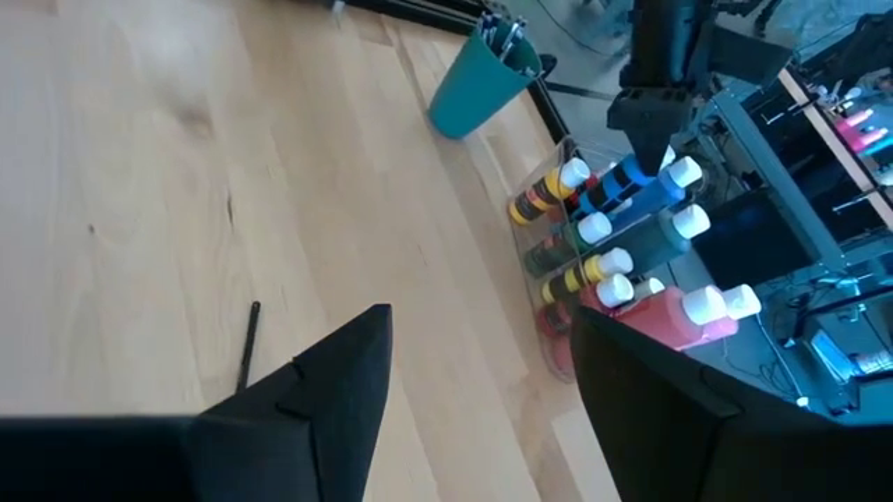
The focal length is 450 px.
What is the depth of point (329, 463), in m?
0.06
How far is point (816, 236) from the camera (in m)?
2.44
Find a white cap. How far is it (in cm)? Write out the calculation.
Position in the image: (689, 221)
Edge pixels: (675, 229), (706, 214)
Span in the image = √((706 − 675)² + (229 − 214)²) = 34 px
True span ≈ 3.1 cm
Distance from the camera = focal length × true span / span in the image = 450 × 3.1 / 34 = 41.0 cm
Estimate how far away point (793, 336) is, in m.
2.81
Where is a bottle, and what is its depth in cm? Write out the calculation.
Position in the image: (553, 187)
Edge pixels: (512, 218), (585, 165)
Span in the image = √((585 − 512)² + (218 − 165)²) = 90 px
True span ≈ 10.4 cm
Distance from the camera = focal length × true span / span in the image = 450 × 10.4 / 90 = 52.0 cm
